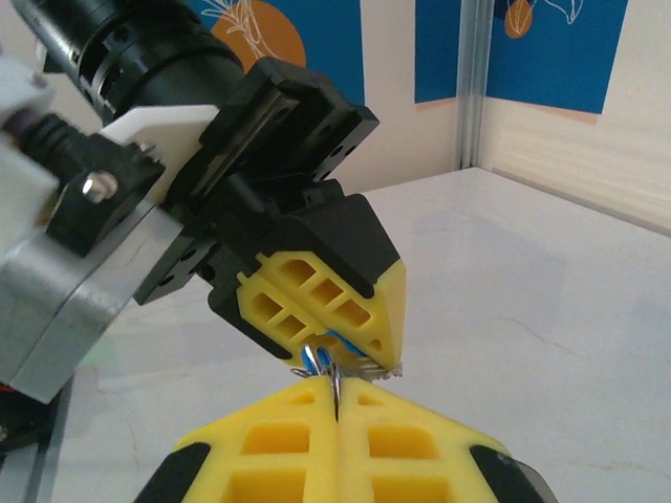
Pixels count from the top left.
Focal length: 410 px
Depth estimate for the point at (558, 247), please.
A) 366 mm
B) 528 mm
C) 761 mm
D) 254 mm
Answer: B
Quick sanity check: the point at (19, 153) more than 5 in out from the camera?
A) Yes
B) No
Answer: B
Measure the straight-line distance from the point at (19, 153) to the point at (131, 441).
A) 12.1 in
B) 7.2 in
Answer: A
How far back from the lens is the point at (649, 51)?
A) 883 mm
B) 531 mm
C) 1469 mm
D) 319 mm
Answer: B
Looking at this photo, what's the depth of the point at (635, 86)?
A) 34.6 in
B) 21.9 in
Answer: B
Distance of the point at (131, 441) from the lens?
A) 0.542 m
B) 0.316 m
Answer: B
